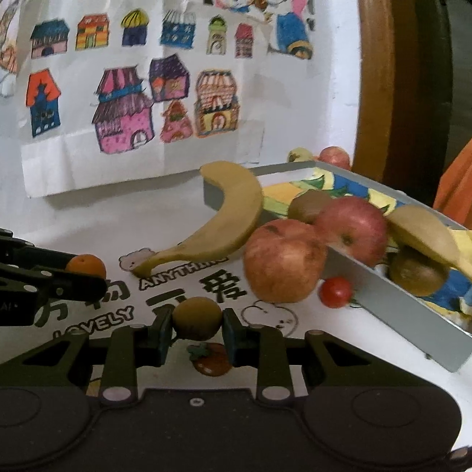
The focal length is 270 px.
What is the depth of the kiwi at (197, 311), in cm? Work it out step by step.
True size ~ 2.2 cm
Endpoints: (197, 296), (197, 340)
Apparent size = 340 - 296 = 44 px
Distance from the camera = focal length * true size / apparent size = 270 * 2.2 / 44 = 13.5 cm
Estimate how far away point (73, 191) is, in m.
0.314
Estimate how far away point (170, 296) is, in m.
0.212
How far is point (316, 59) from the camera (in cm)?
40.2
